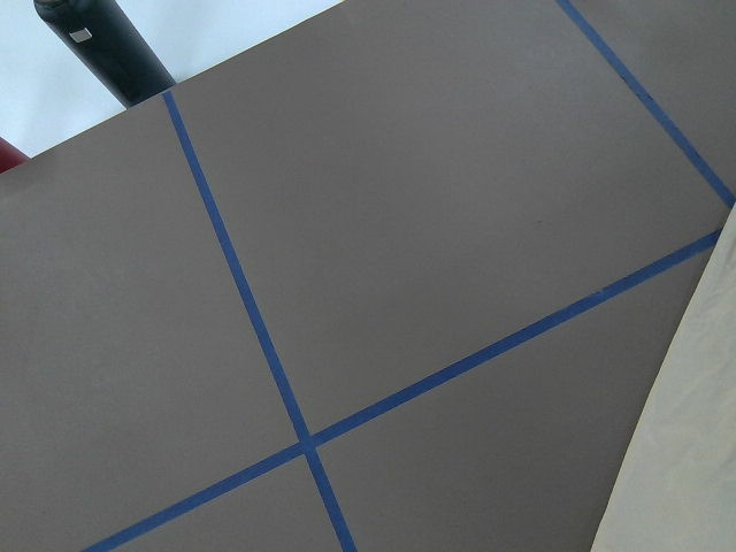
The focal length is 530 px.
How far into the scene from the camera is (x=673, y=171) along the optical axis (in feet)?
1.503

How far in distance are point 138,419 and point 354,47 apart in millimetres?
415

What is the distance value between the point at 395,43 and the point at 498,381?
0.352 meters

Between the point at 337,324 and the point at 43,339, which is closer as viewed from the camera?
the point at 337,324

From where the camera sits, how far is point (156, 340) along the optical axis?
48.3cm

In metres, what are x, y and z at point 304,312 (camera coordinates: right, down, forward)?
(-0.057, 0.029, 0.470)

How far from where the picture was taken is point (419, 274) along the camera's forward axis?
0.465 m

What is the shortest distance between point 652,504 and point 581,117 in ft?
1.071

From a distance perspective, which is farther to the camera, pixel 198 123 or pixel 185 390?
pixel 198 123

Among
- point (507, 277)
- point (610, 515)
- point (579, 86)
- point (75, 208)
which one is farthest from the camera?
point (75, 208)

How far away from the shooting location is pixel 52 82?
659 millimetres

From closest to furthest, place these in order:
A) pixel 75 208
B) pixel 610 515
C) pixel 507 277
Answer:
pixel 610 515
pixel 507 277
pixel 75 208

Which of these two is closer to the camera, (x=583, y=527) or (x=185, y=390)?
(x=583, y=527)

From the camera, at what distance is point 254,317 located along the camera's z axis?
0.475 m

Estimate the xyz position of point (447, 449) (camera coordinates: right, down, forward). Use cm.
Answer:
(6.2, 13.2, 41.6)

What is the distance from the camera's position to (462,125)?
50.4 centimetres

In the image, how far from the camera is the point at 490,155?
1.607 ft

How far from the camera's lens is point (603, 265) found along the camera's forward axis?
0.442 meters

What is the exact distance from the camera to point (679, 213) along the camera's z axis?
0.446 meters

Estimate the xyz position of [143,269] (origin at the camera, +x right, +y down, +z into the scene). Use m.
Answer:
(-0.214, -0.009, 0.508)

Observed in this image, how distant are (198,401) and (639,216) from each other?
0.406 m

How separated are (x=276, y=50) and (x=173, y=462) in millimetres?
420

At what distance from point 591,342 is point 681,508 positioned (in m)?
0.130
